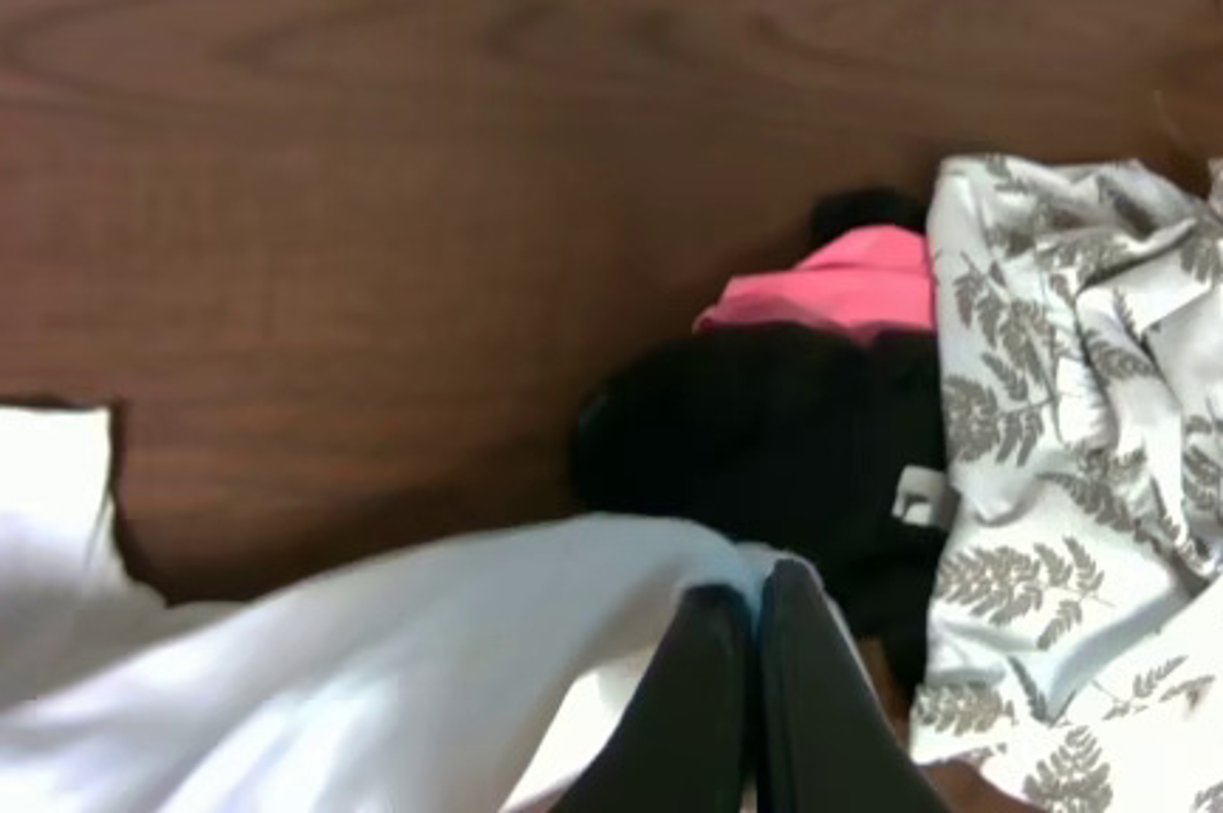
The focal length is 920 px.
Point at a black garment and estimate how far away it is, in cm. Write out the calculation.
Position in the image: (755, 430)
Edges: (577, 489), (890, 509)
Apparent span = sqrt((890 - 577)^2 + (509 - 489)^2) = 314 px
Physical span: about 15.2 cm
Depth = focal length * physical span / apparent span = 920 * 15.2 / 314 = 44.5 cm
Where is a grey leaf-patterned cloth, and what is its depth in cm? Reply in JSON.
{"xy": [1215, 591], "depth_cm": 40.1}
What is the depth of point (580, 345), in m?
0.485
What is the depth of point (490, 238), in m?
0.493
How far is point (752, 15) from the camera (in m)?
0.592
